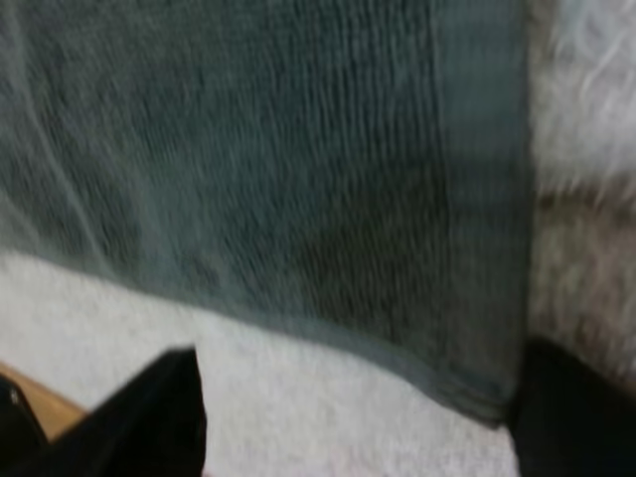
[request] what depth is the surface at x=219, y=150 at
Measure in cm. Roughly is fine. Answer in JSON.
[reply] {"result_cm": 15}
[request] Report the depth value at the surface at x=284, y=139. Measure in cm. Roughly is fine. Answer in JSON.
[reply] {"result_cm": 13}
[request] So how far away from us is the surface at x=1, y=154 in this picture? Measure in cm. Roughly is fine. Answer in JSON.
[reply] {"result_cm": 22}
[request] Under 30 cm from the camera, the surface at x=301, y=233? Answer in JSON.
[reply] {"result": true}
